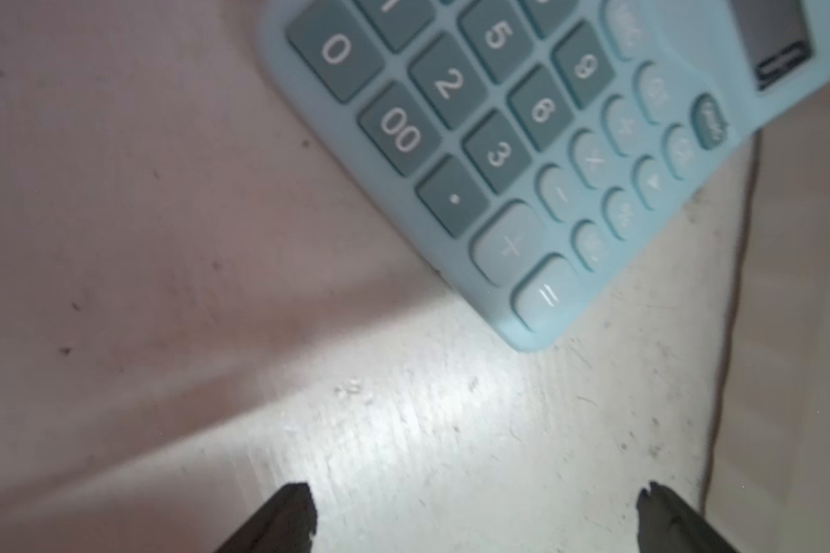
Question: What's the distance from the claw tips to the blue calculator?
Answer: approx. 10.6 cm

